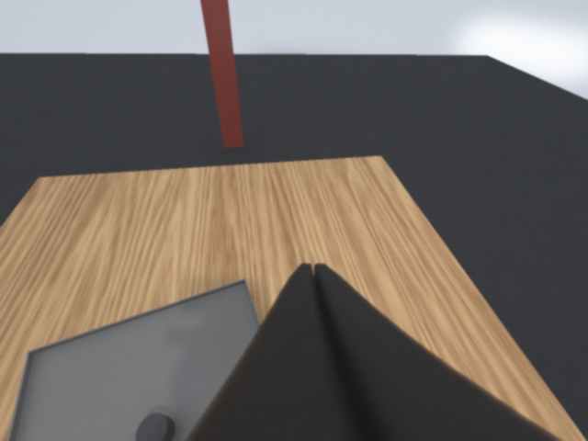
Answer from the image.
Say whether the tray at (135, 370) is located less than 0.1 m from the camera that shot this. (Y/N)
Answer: N
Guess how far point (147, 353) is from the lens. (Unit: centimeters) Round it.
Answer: 31 cm
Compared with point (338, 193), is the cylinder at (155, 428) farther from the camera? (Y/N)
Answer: N
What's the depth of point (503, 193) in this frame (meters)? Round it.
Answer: 1.91 m
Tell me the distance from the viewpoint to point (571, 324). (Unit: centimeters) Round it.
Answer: 124 cm
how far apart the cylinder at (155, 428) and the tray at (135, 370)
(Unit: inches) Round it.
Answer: 3 in
